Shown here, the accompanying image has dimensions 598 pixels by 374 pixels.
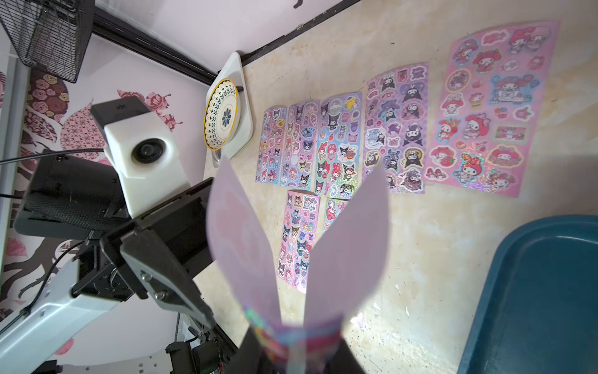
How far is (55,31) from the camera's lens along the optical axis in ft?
1.628

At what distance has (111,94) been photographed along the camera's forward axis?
607mm

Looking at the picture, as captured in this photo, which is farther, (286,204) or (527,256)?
(286,204)

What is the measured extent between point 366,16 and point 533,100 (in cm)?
26.4

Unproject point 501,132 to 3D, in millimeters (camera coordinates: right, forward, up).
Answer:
(228, 226, 48)

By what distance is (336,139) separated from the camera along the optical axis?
370 mm

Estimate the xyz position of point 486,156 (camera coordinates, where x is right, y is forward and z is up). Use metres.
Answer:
(0.217, 0.232, 0.024)

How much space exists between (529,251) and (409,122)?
179 mm

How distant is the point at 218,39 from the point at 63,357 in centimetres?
93.5

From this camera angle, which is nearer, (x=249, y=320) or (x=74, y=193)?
(x=249, y=320)

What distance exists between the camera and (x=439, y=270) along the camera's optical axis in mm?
254

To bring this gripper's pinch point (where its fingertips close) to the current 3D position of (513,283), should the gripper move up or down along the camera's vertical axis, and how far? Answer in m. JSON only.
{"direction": "down", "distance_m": 0.045}

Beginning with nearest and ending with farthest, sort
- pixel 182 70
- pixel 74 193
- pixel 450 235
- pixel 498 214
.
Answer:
1. pixel 74 193
2. pixel 498 214
3. pixel 450 235
4. pixel 182 70

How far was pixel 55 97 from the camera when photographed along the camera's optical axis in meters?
0.529

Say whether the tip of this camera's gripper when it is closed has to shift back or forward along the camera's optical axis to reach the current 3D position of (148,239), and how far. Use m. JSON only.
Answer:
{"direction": "forward", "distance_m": 0.057}

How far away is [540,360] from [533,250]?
0.090m

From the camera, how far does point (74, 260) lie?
250mm

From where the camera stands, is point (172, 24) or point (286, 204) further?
point (172, 24)

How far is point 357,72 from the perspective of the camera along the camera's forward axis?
36.2 centimetres

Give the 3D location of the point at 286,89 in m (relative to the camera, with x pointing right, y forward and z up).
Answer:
(-0.011, 0.484, 0.195)

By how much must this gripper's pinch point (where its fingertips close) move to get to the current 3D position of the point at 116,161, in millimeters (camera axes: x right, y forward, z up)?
(-115, 41, 61)

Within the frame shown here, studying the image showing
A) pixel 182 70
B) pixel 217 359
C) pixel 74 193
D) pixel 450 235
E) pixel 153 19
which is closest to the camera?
pixel 74 193

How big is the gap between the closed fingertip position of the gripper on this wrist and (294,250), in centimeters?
33.0

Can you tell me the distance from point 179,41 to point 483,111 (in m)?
0.784

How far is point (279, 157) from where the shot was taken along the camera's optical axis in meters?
0.474

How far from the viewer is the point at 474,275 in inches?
9.09

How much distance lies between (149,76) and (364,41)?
2.183 ft
